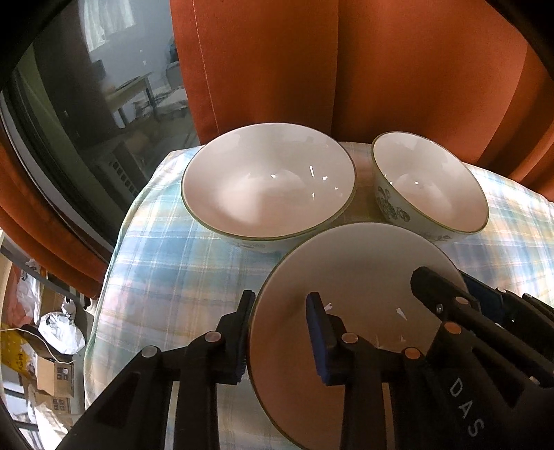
The straight-line distance between the wide bowl at pixel (x=268, y=183) and the orange curtain at pixel (x=346, y=69) is 16.7 centimeters.
The camera is separated from the wide bowl at pixel (x=268, y=183) by 19.6 centimeters.
Between the white plate at pixel (x=350, y=277) and pixel (x=310, y=136), the one more in the foreground is the white plate at pixel (x=350, y=277).
Seen from the camera, the smaller flowered bowl at pixel (x=429, y=183) lies at a depth of 18.3 centimeters.
